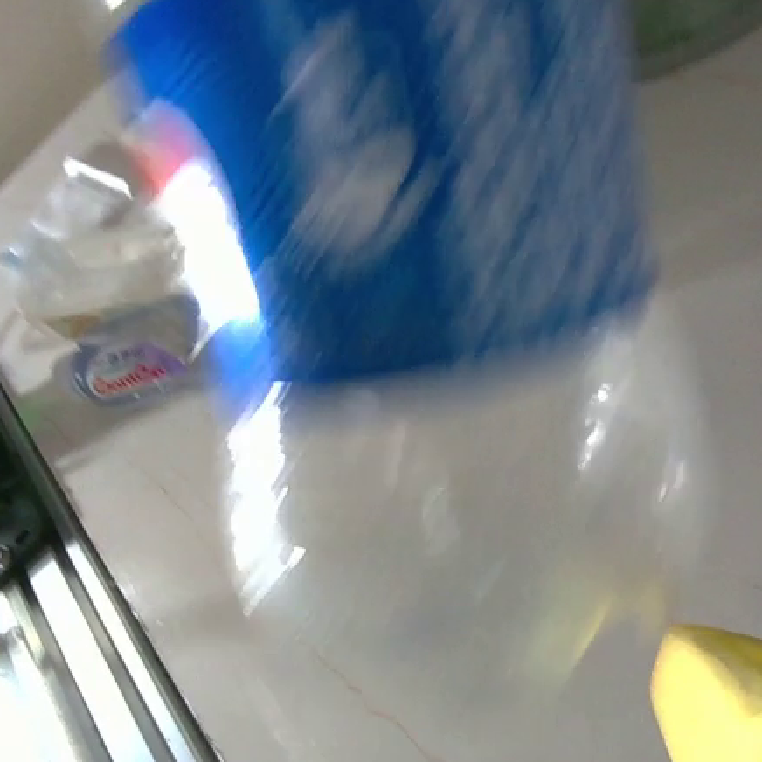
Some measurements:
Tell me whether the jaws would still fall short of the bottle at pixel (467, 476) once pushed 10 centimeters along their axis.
yes
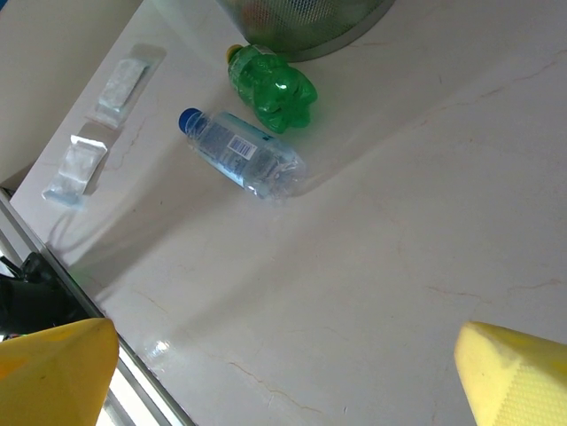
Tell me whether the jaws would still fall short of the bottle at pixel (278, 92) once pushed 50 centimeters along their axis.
no
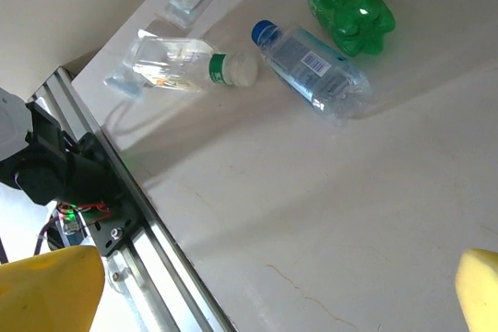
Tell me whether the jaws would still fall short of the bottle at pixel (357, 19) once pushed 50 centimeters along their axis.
no
